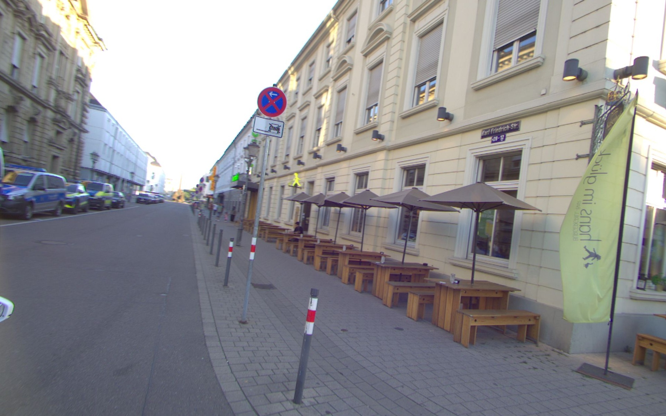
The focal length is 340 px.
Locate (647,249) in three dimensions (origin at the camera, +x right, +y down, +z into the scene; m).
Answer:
(5.92, 0.59, 6.46)

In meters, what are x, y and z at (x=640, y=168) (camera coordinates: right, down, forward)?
(5.23, -0.80, 5.85)

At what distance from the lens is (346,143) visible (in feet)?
45.6

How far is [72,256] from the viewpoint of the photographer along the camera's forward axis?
735cm

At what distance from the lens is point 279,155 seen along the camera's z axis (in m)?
24.7

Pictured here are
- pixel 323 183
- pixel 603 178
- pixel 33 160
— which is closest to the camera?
pixel 603 178

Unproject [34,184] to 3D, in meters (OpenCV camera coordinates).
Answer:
(-11.61, -1.21, 13.23)

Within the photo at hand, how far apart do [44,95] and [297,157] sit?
24.0 meters

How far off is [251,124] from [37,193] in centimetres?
1401

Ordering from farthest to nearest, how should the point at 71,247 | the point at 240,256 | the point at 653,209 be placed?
the point at 240,256 > the point at 71,247 > the point at 653,209

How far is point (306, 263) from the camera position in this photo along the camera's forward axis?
11.7m

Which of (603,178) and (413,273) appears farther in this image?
(413,273)

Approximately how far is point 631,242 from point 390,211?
5.76 meters

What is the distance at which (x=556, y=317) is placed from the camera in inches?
217

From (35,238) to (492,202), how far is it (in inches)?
426

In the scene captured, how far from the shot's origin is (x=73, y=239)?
9665 millimetres

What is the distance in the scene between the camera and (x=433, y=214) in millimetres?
8628

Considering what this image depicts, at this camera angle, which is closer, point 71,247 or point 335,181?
point 71,247

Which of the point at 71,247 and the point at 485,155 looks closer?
the point at 485,155

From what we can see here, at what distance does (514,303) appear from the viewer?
20.5 feet

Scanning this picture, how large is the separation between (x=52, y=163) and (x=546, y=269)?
39.9 m

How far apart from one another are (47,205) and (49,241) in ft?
24.8

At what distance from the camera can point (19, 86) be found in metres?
23.5
